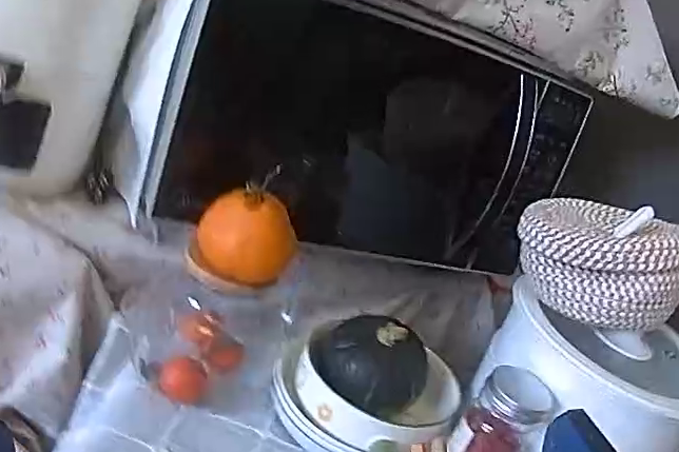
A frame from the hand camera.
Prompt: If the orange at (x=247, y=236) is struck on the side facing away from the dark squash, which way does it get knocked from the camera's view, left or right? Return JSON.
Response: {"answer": "right"}

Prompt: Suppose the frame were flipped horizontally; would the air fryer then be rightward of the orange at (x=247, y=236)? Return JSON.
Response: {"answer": "yes"}

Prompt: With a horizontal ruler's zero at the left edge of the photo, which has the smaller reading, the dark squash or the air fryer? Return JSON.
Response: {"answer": "the air fryer"}

